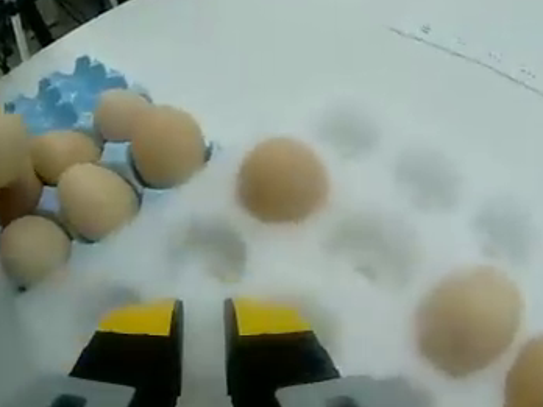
**Need the camera-distance difference: the spot at 122,106 minus the spot at 269,191. In millimetres, please. Roughly is fine. Tell me briefly.**
40 millimetres farther.

**The spot at 159,273 or the spot at 161,334: which one is nearer the camera? Tell me briefly.**
Pretty sure it's the spot at 161,334.

**Find the distance between the white egg tray located at 384,230 and the spot at 269,191. In millimetres, please. Roughly is fine. Tell me briefly.**
They're about 55 millimetres apart.

**Tell me how far into the scene the white egg tray located at 384,230 sits, measured from the camera. In millimetres, please. Roughly is fine. Tell me briefly.**
I'd estimate 142 millimetres.

**Compared with the spot at 331,264, is the spot at 217,167 farther from the camera? Yes or no?**
Yes

